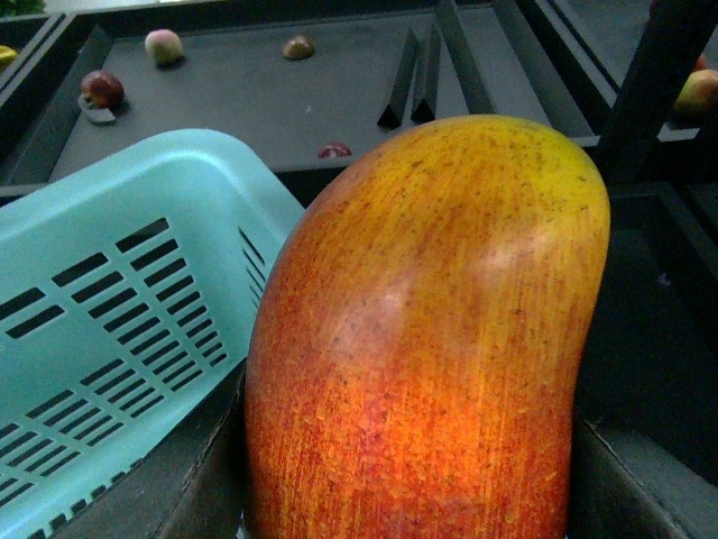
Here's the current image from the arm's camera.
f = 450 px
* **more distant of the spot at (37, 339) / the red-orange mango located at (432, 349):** The spot at (37, 339)
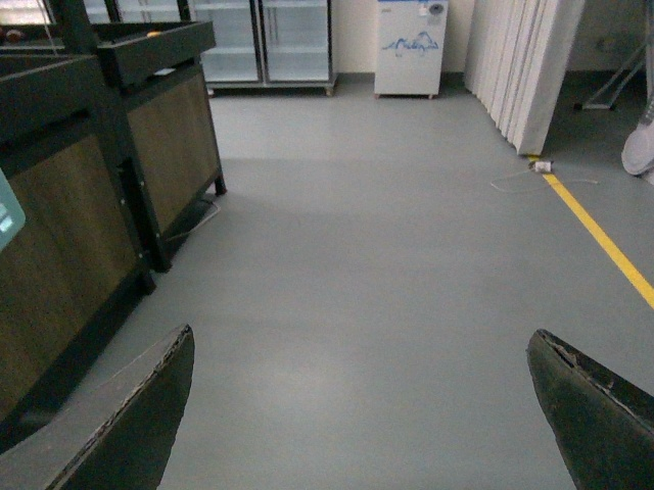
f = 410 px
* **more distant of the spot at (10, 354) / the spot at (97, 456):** The spot at (10, 354)
